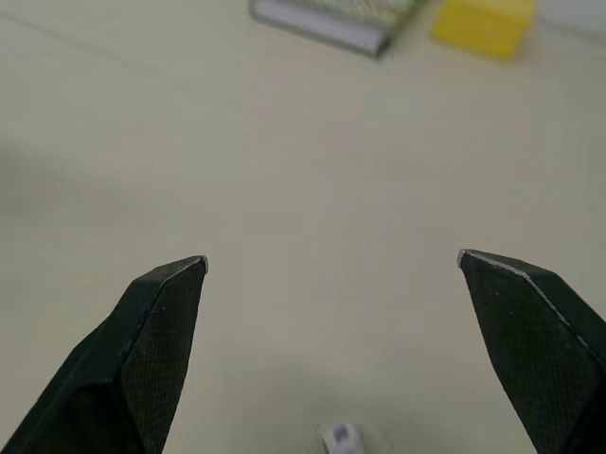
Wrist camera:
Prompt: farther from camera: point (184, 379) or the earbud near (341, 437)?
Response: The earbud near (341, 437)

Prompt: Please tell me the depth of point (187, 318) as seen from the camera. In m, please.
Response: 0.088m

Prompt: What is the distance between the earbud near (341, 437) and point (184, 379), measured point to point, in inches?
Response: 2.9in

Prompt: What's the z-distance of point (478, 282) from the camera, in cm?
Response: 9.3cm

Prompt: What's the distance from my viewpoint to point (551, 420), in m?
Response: 0.066m

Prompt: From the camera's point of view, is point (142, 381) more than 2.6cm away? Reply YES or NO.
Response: YES

